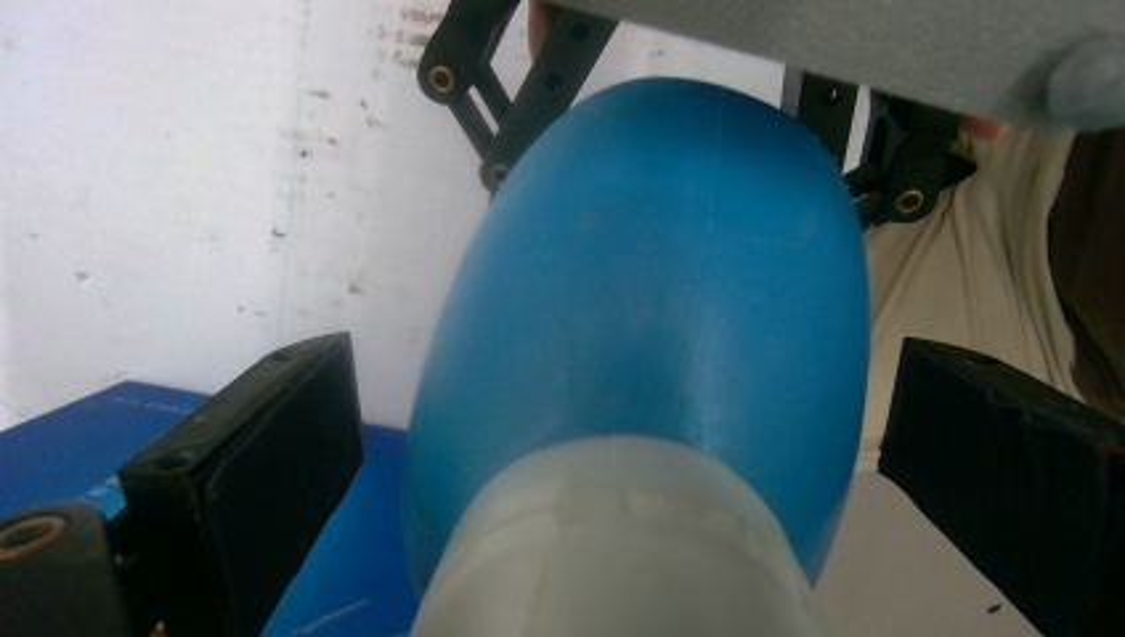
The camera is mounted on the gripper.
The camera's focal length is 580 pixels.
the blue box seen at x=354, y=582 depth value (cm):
22.2
